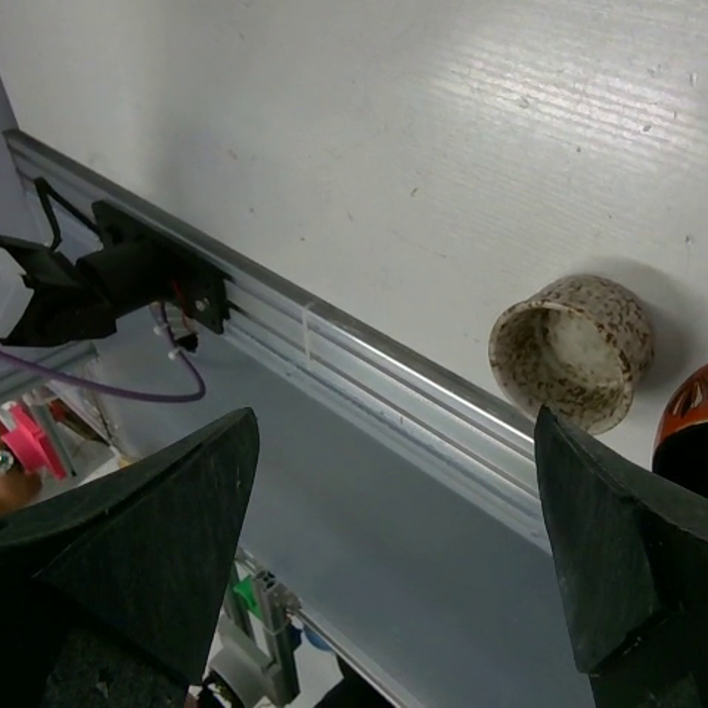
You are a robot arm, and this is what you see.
**Question:** If this photo were printed as a transparency, would the cup appear on the left or right when viewed face-up?
Options: right | left
**Answer:** right

**Question:** Which half of the photo could you skip when looking for the cup, right or left?
Options: left | right
**Answer:** left

